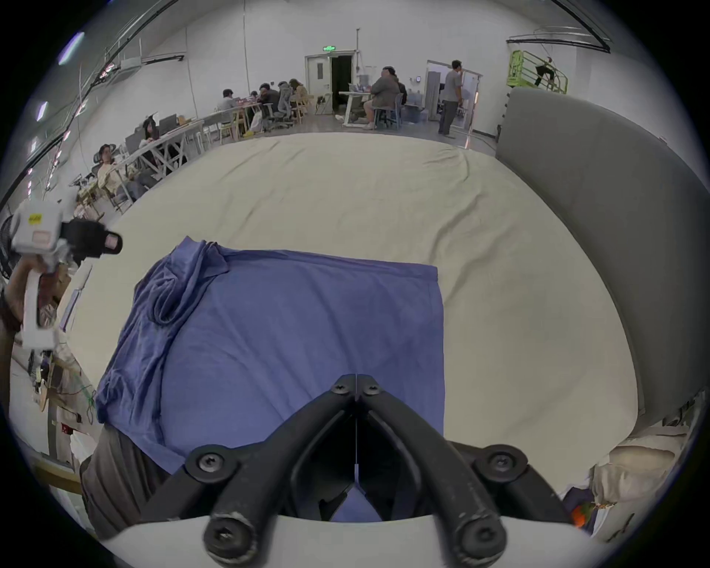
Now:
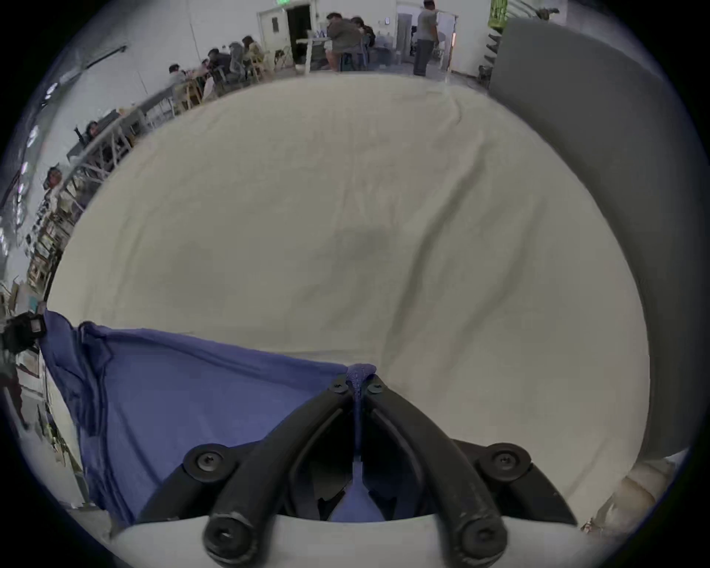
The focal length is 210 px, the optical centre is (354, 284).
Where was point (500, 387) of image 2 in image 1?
[481, 300]
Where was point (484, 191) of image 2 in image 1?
[473, 220]
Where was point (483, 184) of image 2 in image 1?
[473, 216]
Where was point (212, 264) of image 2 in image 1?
[324, 231]
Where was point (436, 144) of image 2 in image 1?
[448, 194]
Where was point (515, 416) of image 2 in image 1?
[493, 317]
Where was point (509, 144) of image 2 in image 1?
[499, 195]
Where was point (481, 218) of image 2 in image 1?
[469, 231]
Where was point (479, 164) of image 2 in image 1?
[473, 206]
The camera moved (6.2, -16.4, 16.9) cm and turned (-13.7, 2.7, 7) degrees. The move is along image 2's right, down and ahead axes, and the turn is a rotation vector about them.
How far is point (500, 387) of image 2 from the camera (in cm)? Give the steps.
In image 1: (481, 300)
Lens distortion: too large to triangulate
Estimated depth ≈ 14.4 cm
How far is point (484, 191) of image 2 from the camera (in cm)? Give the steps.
In image 1: (473, 220)
Lens distortion: too large to triangulate
Estimated depth ≈ 24.5 cm
